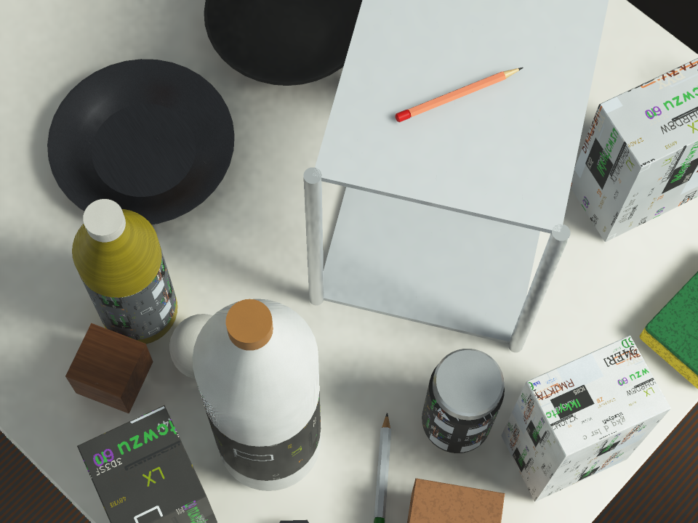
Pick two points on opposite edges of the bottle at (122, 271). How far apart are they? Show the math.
Real size ~ 6.6 cm
Edges: (86, 288), (162, 253)
Size in the image = sqrt((162 - 86)**2 + (288 - 253)**2) = 84 px
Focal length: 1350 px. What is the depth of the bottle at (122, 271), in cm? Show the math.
Distance from the camera = focal length * real size / size in the image = 1350 * 6.6 / 84 = 106.1 cm
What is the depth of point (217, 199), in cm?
124.4
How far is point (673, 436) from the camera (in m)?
1.919
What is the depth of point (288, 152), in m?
1.262
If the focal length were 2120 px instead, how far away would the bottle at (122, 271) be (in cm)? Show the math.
Distance from the camera = focal length * real size / size in the image = 2120 * 6.6 / 84 = 166.6 cm
